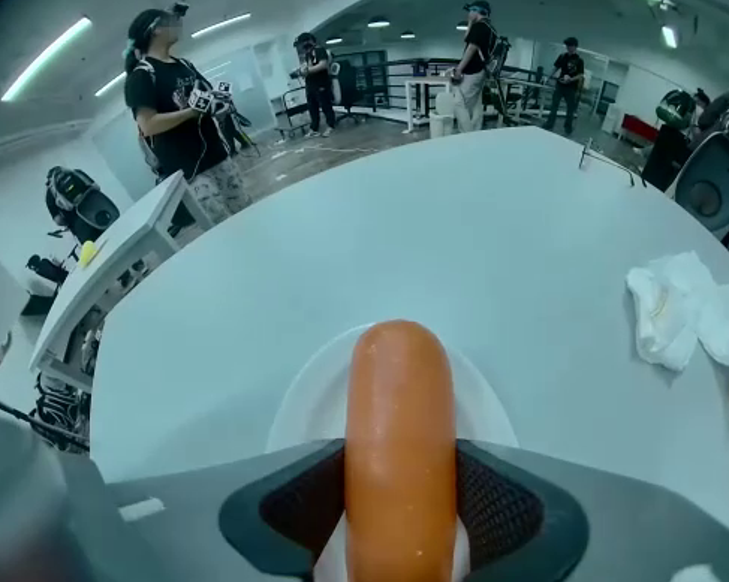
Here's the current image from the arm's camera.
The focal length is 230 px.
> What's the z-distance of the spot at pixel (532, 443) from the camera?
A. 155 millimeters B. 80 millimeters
B.
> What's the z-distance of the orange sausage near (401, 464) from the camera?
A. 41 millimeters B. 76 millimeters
B.
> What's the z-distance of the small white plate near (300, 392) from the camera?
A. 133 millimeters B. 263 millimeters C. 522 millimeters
A.
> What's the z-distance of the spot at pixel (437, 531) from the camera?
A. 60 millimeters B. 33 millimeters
A.
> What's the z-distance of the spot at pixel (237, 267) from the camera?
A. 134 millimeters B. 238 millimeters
B.
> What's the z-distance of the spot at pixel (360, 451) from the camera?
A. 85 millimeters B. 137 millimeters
A.
